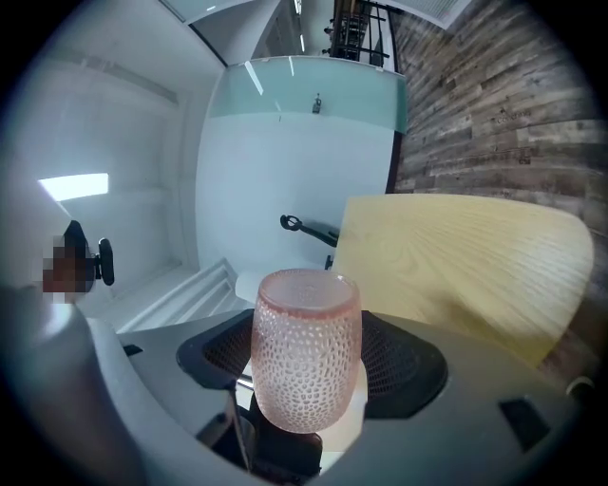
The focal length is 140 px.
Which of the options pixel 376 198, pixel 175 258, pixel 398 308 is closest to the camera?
pixel 398 308

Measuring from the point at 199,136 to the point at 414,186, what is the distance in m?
2.655

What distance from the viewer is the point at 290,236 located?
1658 millimetres

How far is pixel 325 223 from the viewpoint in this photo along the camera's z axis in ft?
5.164

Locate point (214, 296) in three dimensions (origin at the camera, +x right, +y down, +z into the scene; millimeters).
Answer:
(-1222, 730, 1685)

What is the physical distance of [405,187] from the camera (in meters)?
1.188

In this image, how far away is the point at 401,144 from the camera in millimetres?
1226

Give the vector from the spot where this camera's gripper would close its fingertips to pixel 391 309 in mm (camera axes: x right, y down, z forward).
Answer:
(122, 36, 57)

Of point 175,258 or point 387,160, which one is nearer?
point 387,160

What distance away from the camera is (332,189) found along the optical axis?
1460 millimetres

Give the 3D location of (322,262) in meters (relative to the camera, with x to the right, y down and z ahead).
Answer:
(0.212, 0.239, 1.703)

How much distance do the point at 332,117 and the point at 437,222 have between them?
1715mm

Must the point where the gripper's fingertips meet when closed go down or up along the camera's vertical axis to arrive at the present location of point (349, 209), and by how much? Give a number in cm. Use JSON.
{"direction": "up", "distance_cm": 17.3}

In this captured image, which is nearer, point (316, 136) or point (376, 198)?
point (376, 198)

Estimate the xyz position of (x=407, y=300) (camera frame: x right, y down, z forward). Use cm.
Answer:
(11.8, 6.7, 13.9)

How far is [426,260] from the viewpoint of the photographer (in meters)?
0.124

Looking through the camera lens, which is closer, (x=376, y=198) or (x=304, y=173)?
(x=376, y=198)

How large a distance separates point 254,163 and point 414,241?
172.8 centimetres

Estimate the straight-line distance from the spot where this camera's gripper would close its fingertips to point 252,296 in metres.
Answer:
0.476

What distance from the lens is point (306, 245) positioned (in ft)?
5.467

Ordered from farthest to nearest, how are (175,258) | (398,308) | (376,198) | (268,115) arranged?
(175,258), (268,115), (376,198), (398,308)

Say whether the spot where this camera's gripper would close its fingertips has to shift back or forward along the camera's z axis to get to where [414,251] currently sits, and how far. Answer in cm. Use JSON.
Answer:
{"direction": "forward", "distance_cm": 3.8}

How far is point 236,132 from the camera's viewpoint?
1.349 meters

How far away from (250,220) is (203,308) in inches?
49.12

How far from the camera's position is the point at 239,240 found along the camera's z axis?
5.711 feet

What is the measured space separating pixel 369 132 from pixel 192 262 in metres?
3.066

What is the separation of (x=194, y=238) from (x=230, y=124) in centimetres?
168.3
